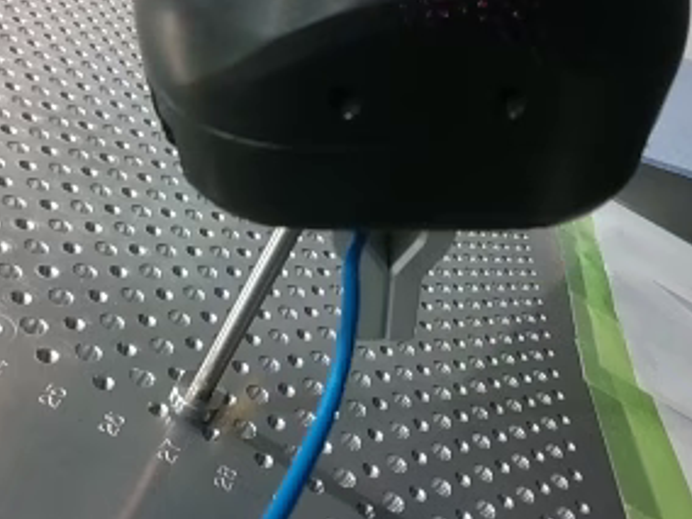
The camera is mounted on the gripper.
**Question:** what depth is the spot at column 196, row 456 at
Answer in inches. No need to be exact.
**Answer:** About 9in.

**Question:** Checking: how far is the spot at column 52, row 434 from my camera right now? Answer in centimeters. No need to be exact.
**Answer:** Estimated at 22cm.

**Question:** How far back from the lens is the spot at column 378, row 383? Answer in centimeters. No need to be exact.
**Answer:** That's 32cm.

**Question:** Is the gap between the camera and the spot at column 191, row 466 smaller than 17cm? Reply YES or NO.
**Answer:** NO

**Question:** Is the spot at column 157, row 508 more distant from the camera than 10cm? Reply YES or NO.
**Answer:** YES

